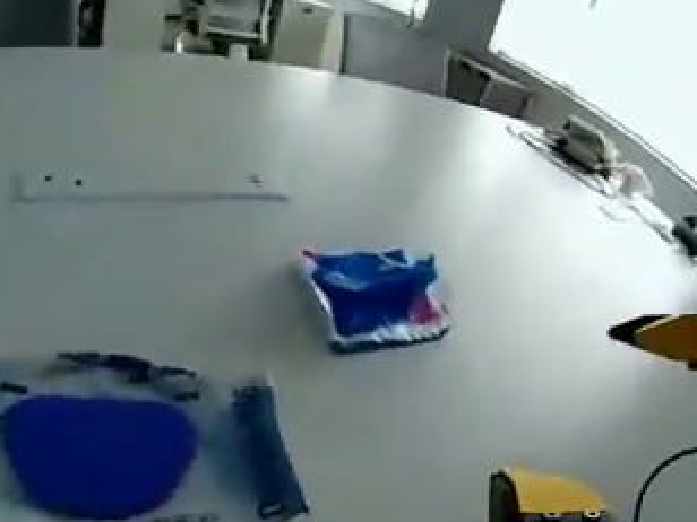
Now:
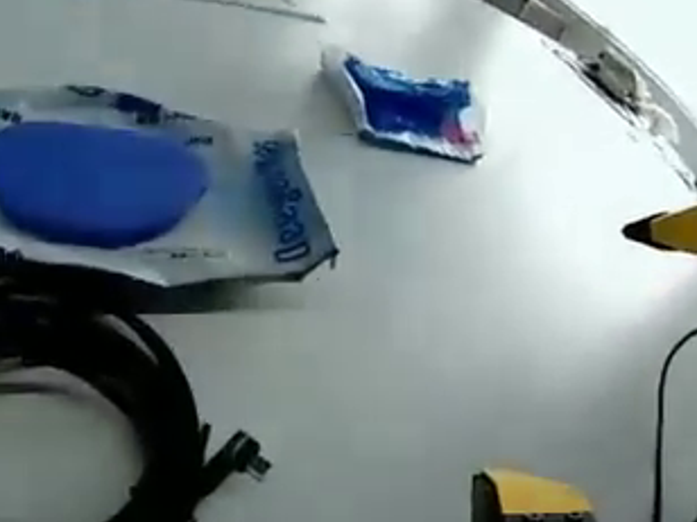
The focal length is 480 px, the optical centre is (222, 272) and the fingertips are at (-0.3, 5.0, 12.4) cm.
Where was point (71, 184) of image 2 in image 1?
[82, 465]
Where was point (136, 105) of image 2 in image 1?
[128, 363]
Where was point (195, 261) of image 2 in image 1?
out of view
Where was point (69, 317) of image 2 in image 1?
out of view
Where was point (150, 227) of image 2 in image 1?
[153, 498]
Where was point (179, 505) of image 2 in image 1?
out of view
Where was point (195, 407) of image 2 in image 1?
out of view
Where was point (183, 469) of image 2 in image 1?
out of view
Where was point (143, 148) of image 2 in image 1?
[138, 414]
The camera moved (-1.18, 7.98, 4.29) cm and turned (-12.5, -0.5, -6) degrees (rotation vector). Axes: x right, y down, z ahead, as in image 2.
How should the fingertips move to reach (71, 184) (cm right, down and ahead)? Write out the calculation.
In image 1: (82, 465)
Lens distortion: too large to triangulate
Estimated depth ≈ 20.3 cm
Right of the camera ≈ -6.7 cm
Down from the camera ≈ -3.9 cm
Offset = (right, down, depth) − fingertips = (-6.7, -3.9, 20.3) − (-0.3, 5.0, 12.4) = (-6.4, -8.9, 7.9) cm
If I closed now, would that point be between the fingertips? no
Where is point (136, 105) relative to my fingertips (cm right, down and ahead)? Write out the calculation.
In image 1: (128, 363)
Lens distortion: too large to triangulate
Estimated depth ≈ 25.3 cm
Right of the camera ≈ -4.8 cm
Down from the camera ≈ -9.4 cm
Offset = (right, down, depth) − fingertips = (-4.8, -9.4, 25.3) − (-0.3, 5.0, 12.4) = (-4.5, -14.4, 12.9) cm
If I closed now, would that point be between the fingertips? no
